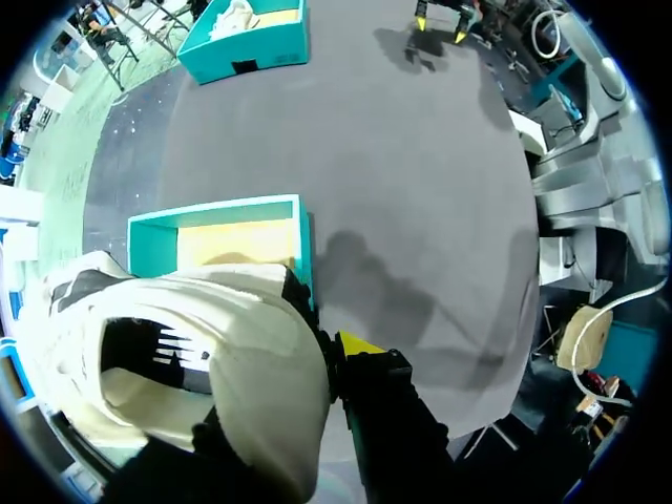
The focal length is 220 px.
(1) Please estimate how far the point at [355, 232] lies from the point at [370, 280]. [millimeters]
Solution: 92 millimeters
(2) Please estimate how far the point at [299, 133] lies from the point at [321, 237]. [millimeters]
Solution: 217 millimeters
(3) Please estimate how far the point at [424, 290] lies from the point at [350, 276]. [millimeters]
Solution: 152 millimeters
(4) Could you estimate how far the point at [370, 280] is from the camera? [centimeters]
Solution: 40.2 centimeters
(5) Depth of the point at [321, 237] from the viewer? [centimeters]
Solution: 40.1 centimeters
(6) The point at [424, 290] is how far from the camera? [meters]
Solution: 0.402 meters
